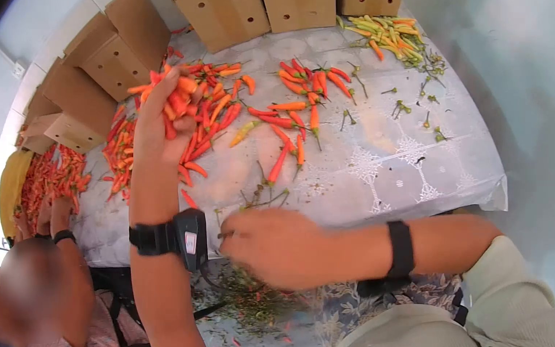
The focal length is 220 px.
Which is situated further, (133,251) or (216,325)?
(216,325)

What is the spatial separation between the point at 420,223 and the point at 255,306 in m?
0.96

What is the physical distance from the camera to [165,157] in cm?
23.1

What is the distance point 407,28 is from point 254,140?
0.44 meters

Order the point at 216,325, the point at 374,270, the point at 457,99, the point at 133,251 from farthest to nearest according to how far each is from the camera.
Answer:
the point at 216,325 → the point at 457,99 → the point at 133,251 → the point at 374,270

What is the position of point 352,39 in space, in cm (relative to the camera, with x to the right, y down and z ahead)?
(15.5, -29.8, 40.3)

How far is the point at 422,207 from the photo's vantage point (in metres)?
0.27

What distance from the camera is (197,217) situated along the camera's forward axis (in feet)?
0.73

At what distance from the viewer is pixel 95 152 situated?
0.44 meters

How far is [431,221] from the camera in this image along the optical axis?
0.619 ft

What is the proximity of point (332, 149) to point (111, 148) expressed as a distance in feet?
1.66

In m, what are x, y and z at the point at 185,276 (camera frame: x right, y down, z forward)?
(-0.114, 0.121, 0.232)

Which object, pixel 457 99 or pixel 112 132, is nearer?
pixel 457 99

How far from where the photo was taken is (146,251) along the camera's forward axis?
207 millimetres

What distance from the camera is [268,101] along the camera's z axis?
0.38 meters

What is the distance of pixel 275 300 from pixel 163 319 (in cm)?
85.0

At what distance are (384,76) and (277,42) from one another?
0.24 meters

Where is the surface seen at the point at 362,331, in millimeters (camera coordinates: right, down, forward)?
(154, 288, 311)

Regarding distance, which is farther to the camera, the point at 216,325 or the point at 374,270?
the point at 216,325

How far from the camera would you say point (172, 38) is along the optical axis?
57.7cm

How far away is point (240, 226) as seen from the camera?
0.705 feet

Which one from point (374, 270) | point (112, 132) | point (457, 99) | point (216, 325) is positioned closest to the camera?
point (374, 270)

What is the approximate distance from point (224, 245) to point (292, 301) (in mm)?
839
